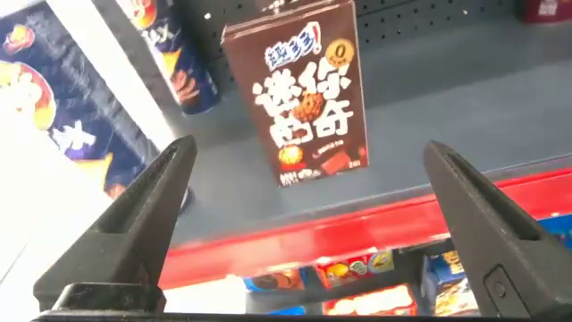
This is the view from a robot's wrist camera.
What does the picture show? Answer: A gripper's two fingers point toward packaged snacks on a store-style shelf.
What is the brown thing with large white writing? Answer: A snack box
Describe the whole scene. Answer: A brown box with white Chinese characters stands on a dark grey shelf with a red front edge, with dark blue snack packaging to its left. More colourful packages are visible on a lower level. Two dark gripper fingers reach in from the lower left and right.
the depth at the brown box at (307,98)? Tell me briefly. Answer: 9.0 inches.
